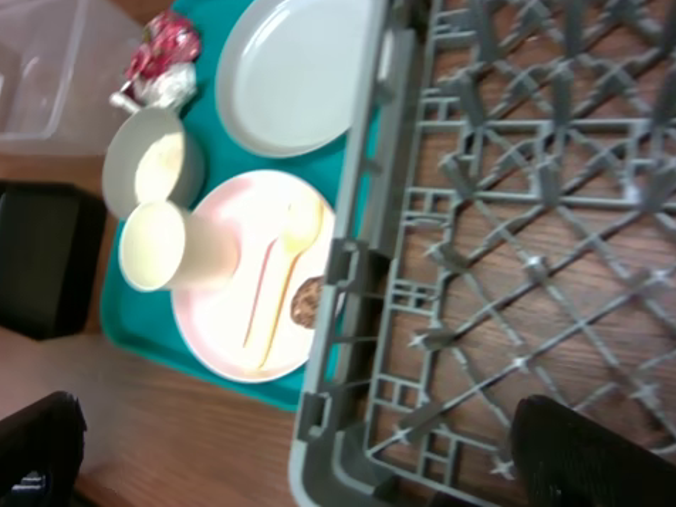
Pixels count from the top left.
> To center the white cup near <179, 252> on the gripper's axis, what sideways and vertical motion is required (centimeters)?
Left 9.6 cm, down 8.4 cm
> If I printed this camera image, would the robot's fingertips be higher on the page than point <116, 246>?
No
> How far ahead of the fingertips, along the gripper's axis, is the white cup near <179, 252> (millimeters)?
About 263 mm
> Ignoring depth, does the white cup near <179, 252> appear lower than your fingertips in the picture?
No
